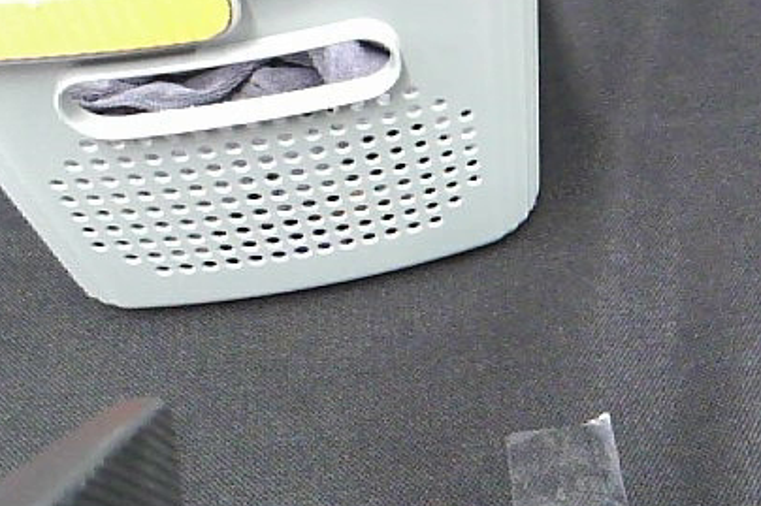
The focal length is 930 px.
(1) How much left-right adjustment before the fingers are lined up with the yellow-topped handle?
[A] right by 13.5 centimetres [B] left by 13.5 centimetres
Solution: B
(2) After going 9 centimetres forward, am I still short of the yellow-topped handle?
[A] Yes [B] No
Solution: A
